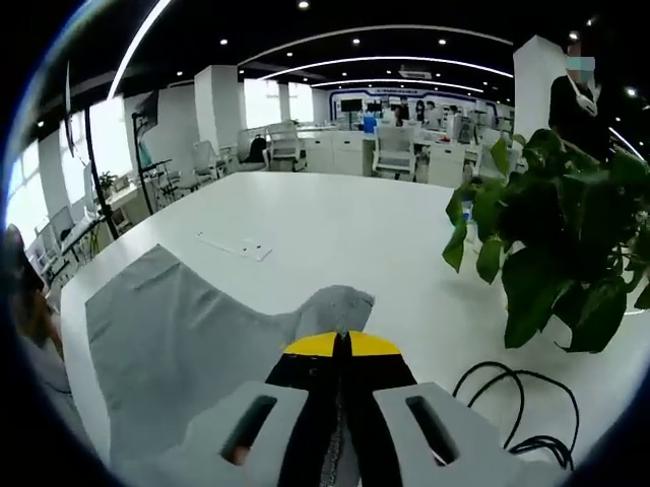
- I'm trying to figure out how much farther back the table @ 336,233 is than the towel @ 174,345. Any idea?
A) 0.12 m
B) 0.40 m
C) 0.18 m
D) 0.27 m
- D) 0.27 m
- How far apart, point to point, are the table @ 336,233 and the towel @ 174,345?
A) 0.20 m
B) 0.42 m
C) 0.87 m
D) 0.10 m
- B) 0.42 m
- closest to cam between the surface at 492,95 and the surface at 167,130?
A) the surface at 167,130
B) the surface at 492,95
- A) the surface at 167,130
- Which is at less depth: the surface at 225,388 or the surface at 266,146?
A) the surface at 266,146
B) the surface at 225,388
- B) the surface at 225,388
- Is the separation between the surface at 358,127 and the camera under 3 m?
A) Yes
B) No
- B) No
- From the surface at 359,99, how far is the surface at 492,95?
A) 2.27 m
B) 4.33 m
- B) 4.33 m
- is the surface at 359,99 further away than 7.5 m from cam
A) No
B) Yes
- A) No
